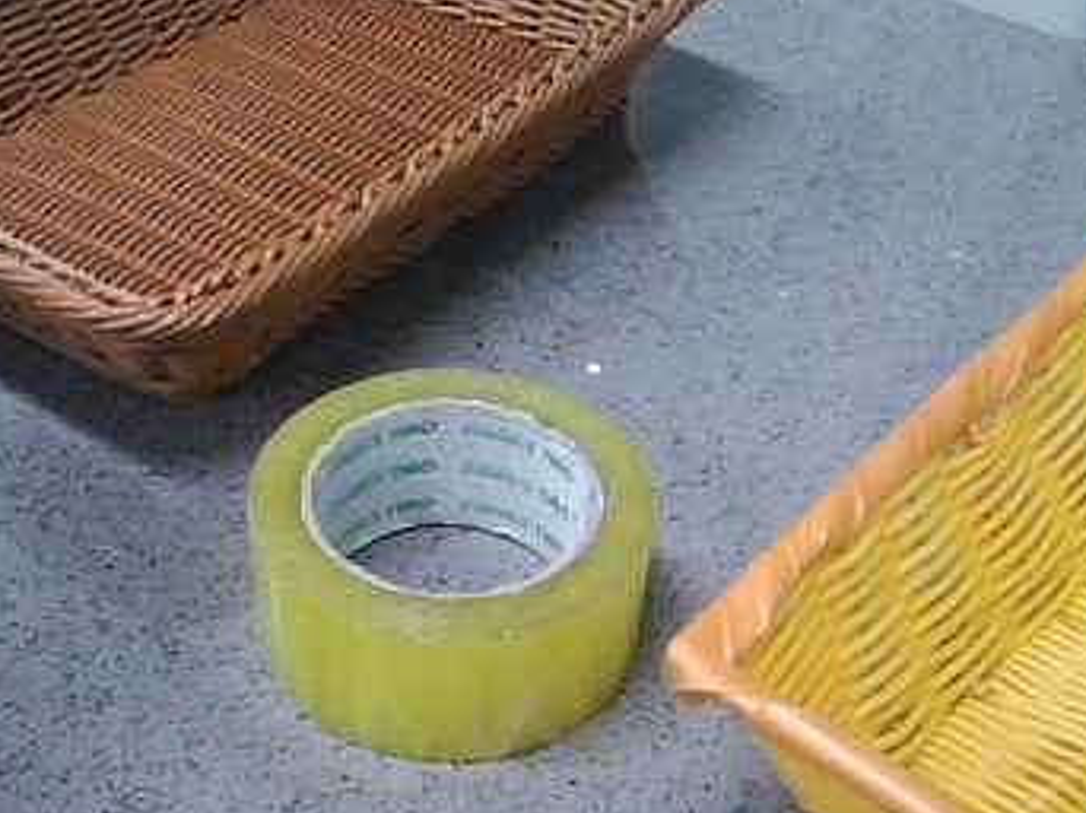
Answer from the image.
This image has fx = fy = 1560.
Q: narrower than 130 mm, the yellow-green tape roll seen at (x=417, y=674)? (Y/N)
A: Y
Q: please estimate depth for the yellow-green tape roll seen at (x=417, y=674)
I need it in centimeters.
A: 39.5 cm
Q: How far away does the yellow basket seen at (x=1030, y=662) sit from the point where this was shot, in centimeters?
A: 42.4 cm
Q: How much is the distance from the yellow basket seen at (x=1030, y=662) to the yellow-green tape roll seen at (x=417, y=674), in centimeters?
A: 16.8 cm
